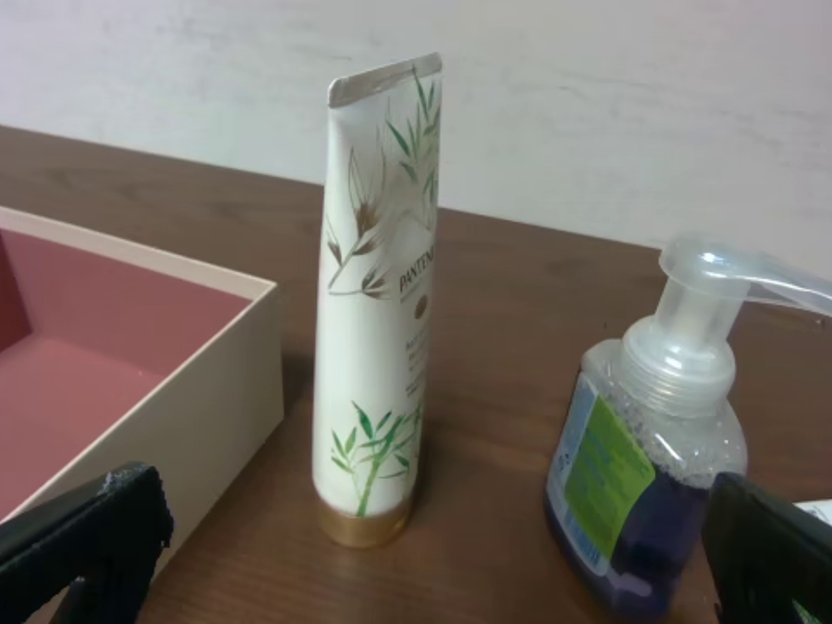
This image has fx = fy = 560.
In gripper-forward terms, how far away is the soap pump bottle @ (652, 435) from the tips? Measure in centimetres. -> 9.5 cm.
How far laterally do the gripper fingers have to travel to be aligned with the soap pump bottle? Measure in centimetres. -> Right 8.2 cm.
